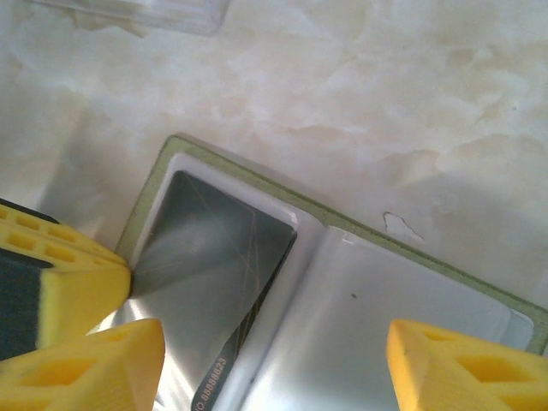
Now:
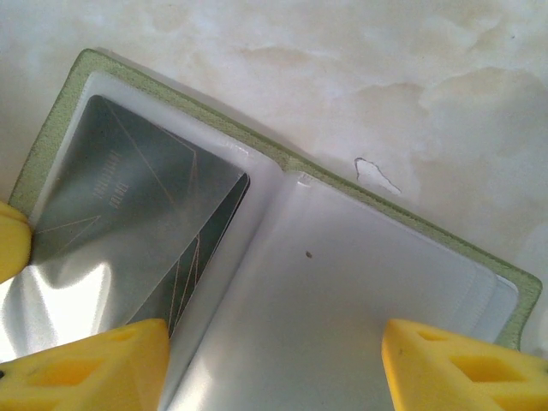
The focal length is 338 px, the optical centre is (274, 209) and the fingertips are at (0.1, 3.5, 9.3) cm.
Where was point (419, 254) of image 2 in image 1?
[440, 292]
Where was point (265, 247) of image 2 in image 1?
[314, 288]
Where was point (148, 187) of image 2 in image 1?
[219, 241]
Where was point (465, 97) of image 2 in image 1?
[475, 159]
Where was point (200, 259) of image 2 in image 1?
[260, 295]
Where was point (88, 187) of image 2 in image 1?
[173, 240]
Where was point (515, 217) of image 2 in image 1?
[526, 259]
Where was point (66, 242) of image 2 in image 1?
[156, 282]
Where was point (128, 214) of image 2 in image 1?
[204, 261]
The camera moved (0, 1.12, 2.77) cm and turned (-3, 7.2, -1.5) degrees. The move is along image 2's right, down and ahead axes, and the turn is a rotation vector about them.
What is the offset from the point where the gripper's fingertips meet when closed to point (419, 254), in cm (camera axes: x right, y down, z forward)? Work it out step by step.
Same point in image 1: (440, 292)
Lens distortion: small
Corrected for the turn = (440, 292) rotated by (3, -7.2, 1.5) degrees = (387, 273)
Disparity in x = 387 - 419 = -32 px
Pixels from centre = 387 - 274 = 113 px
Depth = (focal length * move right - pixels from centre * move ahead) / disparity = (338 * 0 - 113 * 2.77) / (-32) = (0 - 313.01) / (-32) = -313.01 / (-32) = 9.8 cm
Right of the camera = (x - centre x) * depth / focal length = (419 - 274) * 9.8 / 338 = 4.2 cm
Down from the camera = (y - centre y) * depth / focal length = (254 - 209) * 9.8 / 338 = 1.3 cm
From the fingertips = (right, down, depth) - fingertips = (4.2, 1.3, 9.8) - (0.1, 3.5, 9.3) = (4.1, -2.2, 0.5) cm
Between the fingers? maybe
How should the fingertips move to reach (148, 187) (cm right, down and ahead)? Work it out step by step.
Same point in image 1: (219, 241)
Lens distortion: small
Corrected for the turn = (219, 241) rotated by (3, -7.2, 1.5) degrees = (174, 222)
Disparity in y = 222 - 187 = 35 px
Pixels from centre = 222 - 209 = 13 px
Depth = (focal length * move down - pixels from centre * move ahead) / disparity = (338 * 1.12 - 13 * 2.77) / 35 = (378.56 - 36.01) / 35 = 342.55 / 35 = 9.8 cm
Right of the camera = (x - centre x) * depth / focal length = (148 - 274) * 9.8 / 338 = -3.7 cm
Down from the camera = (y - centre y) * depth / focal length = (187 - 209) * 9.8 / 338 = -0.6 cm
From the fingertips = (right, down, depth) - fingertips = (-3.7, -0.6, 9.8) - (0.1, 3.5, 9.3) = (-3.8, -4.1, 0.5) cm
Between the fingers? no
